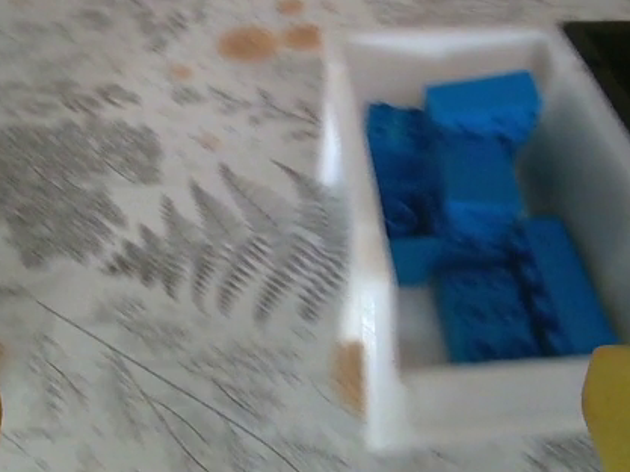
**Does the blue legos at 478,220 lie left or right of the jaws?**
It's right for the blue legos at 478,220.

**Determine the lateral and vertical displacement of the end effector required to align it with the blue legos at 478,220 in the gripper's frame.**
It's 8.3 centimeters right and 5.9 centimeters down.

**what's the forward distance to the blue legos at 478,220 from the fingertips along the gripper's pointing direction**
Estimated 14.8 centimeters.

